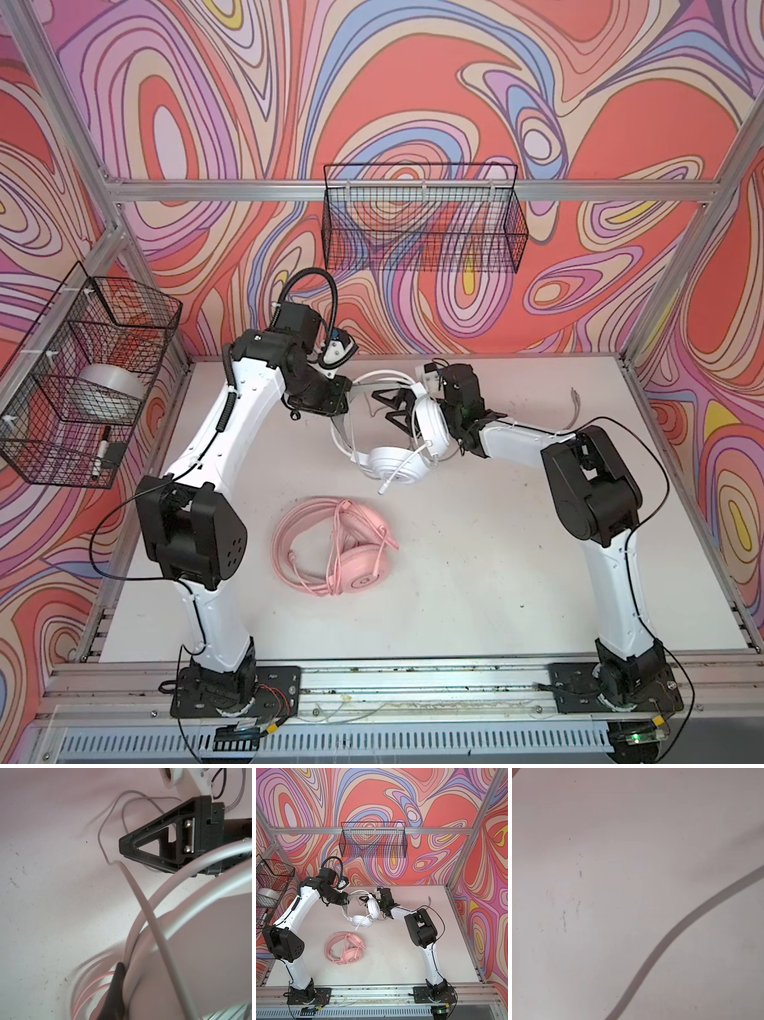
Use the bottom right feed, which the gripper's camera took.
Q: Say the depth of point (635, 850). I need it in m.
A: About 0.228 meters.
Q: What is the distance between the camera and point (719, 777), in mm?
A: About 188 millimeters.
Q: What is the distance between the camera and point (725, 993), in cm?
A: About 17.5 centimeters.
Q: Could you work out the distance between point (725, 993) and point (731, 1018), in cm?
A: About 1.1 centimeters.
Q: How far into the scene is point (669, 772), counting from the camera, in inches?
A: About 8.3 inches.
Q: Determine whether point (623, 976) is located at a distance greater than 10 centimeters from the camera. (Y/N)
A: Y.
